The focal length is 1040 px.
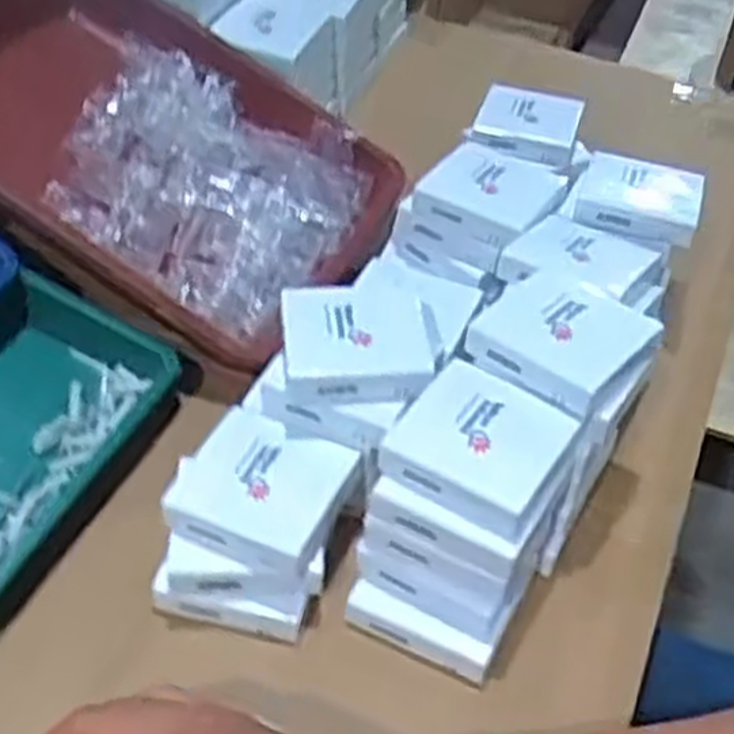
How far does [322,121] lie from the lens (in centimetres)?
81.1

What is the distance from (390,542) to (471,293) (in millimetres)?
212

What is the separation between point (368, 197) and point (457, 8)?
1645 mm

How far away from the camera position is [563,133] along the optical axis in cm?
86.9

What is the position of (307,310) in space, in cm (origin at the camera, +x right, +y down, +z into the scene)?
(-3.6, -3.5, 63.1)

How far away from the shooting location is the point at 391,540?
1.884 feet

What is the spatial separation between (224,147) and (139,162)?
6.5 centimetres

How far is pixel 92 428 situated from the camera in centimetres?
66.7

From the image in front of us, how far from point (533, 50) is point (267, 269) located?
485mm

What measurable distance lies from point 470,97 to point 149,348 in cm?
64.2

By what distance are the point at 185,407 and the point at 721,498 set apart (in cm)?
111.2

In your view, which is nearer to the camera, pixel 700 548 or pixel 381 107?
pixel 381 107

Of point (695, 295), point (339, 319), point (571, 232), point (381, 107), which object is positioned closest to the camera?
point (339, 319)

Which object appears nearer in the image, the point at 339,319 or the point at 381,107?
the point at 339,319

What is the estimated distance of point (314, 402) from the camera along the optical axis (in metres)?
0.61

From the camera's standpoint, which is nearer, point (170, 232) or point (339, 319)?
point (339, 319)

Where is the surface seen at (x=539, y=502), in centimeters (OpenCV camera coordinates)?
(9.2, 7.2, 55.3)

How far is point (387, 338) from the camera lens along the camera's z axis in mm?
615

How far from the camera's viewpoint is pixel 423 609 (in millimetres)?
579

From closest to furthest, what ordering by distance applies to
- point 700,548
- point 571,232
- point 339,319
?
point 339,319 → point 571,232 → point 700,548

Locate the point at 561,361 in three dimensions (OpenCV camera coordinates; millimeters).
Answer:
(109, -3, 582)

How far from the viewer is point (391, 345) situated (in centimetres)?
61.4

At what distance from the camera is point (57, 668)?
2.397 feet
